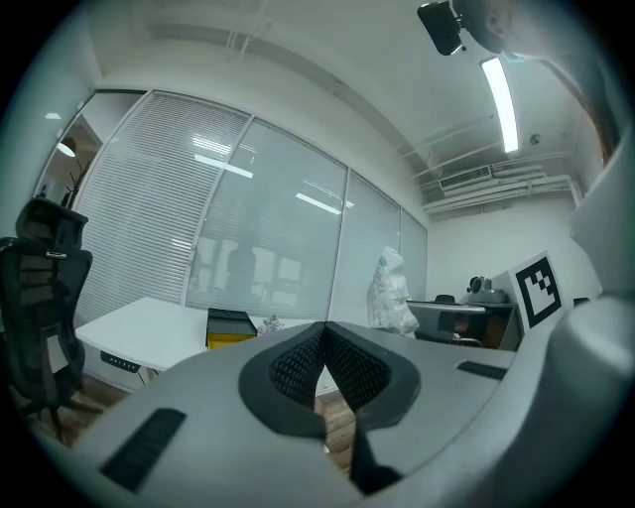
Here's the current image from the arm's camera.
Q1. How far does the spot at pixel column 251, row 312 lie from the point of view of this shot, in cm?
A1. 91.9

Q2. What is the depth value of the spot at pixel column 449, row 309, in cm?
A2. 11.2

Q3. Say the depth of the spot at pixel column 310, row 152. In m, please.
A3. 1.262

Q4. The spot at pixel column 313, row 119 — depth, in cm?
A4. 131.8

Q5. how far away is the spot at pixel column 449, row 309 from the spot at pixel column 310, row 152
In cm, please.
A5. 153.8

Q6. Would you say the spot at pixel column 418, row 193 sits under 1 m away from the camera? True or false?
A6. False

